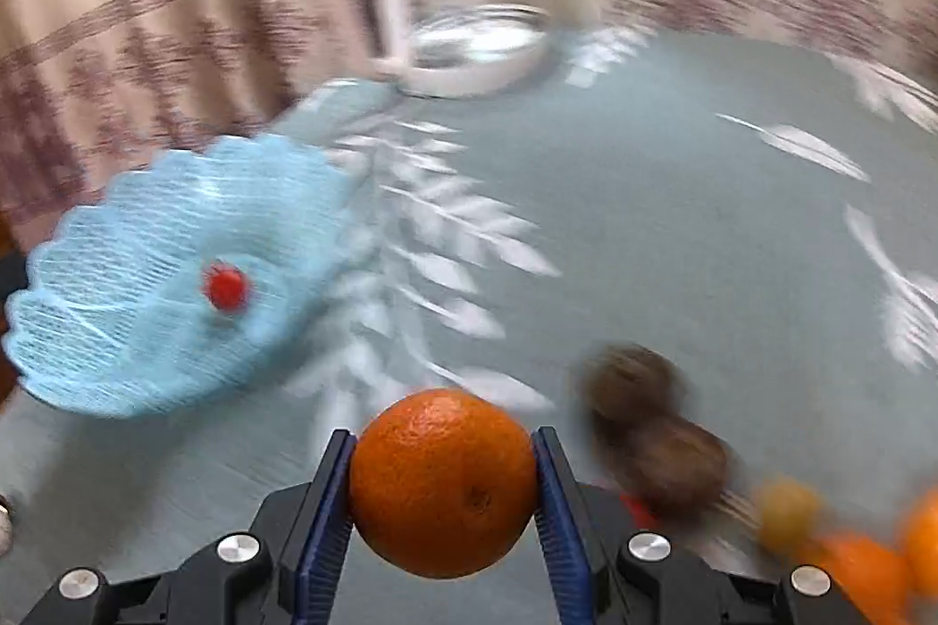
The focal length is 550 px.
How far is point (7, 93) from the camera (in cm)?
100.9
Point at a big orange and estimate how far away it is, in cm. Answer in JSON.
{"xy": [440, 473], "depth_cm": 9.7}
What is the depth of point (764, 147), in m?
0.315
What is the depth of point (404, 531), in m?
0.096
